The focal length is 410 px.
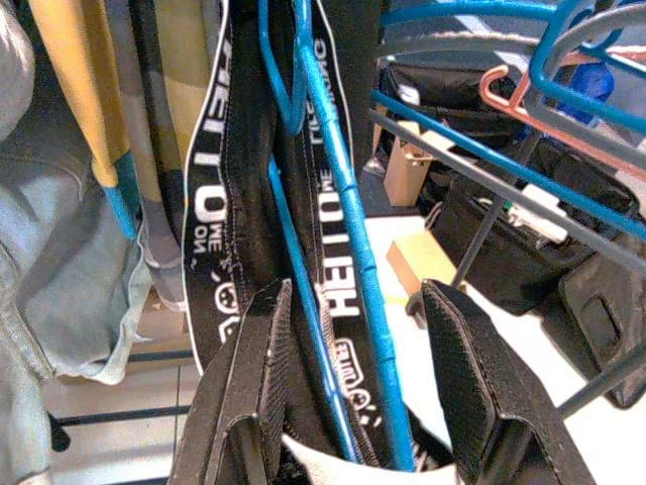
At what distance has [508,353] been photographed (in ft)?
0.265

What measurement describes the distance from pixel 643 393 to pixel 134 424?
112.4 centimetres

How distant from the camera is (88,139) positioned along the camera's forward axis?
0.216 m

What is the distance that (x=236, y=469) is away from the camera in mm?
69

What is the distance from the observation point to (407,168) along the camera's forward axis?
3.682 feet

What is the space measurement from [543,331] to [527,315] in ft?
0.175

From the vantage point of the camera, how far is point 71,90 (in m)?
0.191

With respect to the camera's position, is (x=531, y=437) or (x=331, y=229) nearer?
(x=531, y=437)

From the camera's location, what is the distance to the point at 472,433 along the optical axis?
0.077 meters

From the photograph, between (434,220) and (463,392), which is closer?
(463,392)

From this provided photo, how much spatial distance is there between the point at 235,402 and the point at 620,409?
1189 millimetres

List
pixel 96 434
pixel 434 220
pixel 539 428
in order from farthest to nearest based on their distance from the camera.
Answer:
pixel 434 220
pixel 96 434
pixel 539 428

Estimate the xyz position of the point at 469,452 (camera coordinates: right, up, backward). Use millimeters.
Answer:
(29, -42, -80)

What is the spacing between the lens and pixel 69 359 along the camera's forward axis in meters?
0.321

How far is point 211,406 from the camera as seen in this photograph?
0.239ft

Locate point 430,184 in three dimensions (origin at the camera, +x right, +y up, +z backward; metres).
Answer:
(0.311, 0.152, -1.169)

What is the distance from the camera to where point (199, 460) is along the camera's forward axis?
0.217 ft

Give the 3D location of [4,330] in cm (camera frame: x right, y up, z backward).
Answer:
(-19.7, -5.8, -25.2)

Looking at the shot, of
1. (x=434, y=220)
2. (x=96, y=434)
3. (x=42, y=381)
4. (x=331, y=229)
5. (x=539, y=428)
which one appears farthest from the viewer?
(x=434, y=220)

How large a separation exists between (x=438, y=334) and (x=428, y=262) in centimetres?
100.8

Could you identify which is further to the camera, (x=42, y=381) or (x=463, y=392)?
(x=42, y=381)

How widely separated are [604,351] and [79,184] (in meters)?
1.167

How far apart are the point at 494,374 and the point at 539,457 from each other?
0.57 inches
